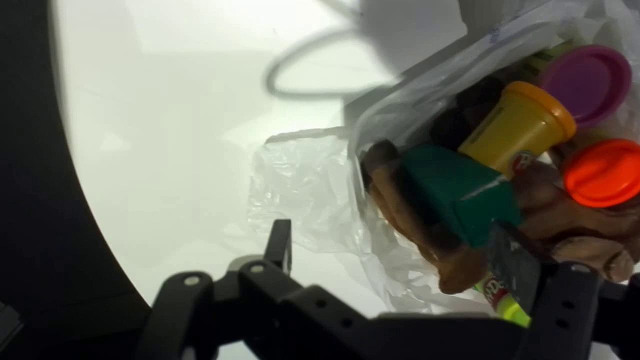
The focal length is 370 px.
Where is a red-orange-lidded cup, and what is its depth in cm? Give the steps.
Location: (602, 172)
Opposite edges: (601, 140), (601, 207)
Apparent size = 207 - 140 = 67 px
Physical size ≈ 4.7 cm
Distance from the camera = focal length × physical size / apparent size = 370 × 4.7 / 67 = 26.0 cm
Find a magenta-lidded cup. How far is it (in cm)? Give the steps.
Location: (582, 85)
Opposite edges: (563, 53), (617, 107)
Apparent size = √((617 - 563)² + (107 - 53)²) = 76 px
Physical size ≈ 5.0 cm
Distance from the camera = focal length × physical size / apparent size = 370 × 5.0 / 76 = 24.3 cm
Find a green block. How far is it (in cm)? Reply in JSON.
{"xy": [450, 190], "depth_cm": 22.6}
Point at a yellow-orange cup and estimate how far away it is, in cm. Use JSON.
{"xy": [520, 125], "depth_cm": 22.9}
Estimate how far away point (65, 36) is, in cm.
29.5
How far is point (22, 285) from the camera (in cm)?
157.0
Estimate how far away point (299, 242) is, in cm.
38.7
